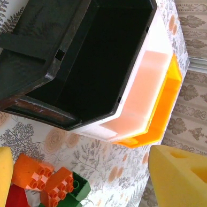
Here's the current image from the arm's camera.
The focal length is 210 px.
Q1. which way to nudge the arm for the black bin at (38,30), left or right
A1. Looks like left.

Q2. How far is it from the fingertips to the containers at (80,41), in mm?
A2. 199 mm from the fingertips.

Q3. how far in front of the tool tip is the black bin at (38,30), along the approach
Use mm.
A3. Something like 103 mm.

